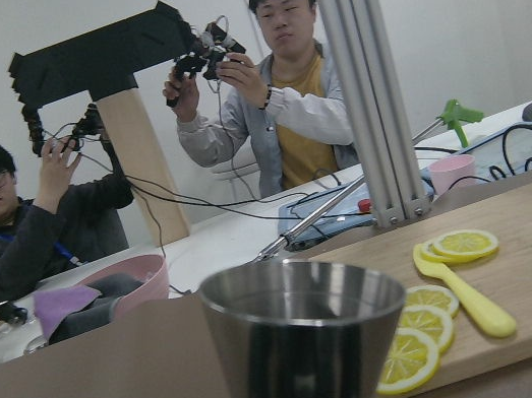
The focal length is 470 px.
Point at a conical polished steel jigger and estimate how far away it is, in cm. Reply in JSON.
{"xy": [303, 330], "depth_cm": 16.1}
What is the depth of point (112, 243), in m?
1.514
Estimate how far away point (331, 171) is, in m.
1.442
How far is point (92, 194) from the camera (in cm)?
153.2
